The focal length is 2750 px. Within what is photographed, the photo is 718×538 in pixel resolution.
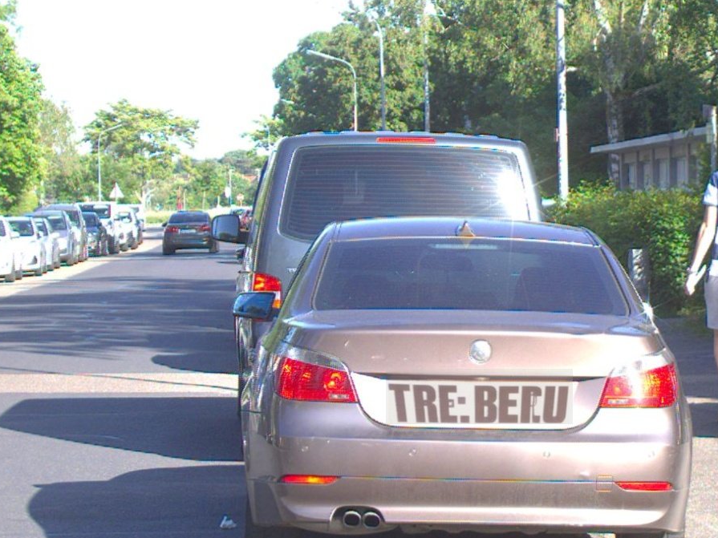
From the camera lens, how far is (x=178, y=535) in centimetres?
1286

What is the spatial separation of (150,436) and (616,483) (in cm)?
809

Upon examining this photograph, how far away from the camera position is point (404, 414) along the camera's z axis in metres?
10.4

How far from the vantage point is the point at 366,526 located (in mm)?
10379

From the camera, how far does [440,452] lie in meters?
10.2

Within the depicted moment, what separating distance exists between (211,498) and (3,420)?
529cm

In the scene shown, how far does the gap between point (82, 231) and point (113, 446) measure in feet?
187

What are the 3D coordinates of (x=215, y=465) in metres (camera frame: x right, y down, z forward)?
(-0.84, 1.14, 16.11)

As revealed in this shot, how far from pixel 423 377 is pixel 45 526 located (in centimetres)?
350

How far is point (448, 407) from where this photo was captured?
34.1 ft

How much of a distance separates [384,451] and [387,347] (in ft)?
1.30

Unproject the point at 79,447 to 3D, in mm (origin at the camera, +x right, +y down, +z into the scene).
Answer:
(-1746, 1107, 17153)

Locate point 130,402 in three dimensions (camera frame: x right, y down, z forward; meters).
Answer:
(-1.76, 1.03, 21.18)

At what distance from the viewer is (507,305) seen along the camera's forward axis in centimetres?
1110

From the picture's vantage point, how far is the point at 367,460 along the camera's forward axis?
1031 cm

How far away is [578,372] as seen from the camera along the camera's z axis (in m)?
10.4

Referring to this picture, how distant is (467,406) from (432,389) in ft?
1.31

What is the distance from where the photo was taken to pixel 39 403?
69.1 feet
